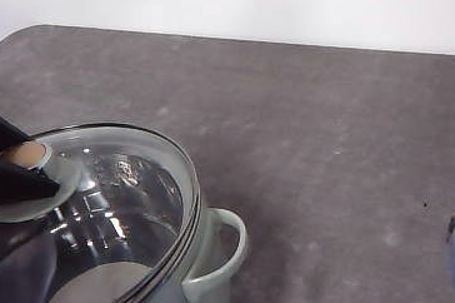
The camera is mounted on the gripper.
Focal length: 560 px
If you cut the photo in half but wanted to keep the lid near (121,212), which half would you keep, left or right? left
With x growing to the right, is centre_x minus the lid near (121,212)'s x greater than zero? yes
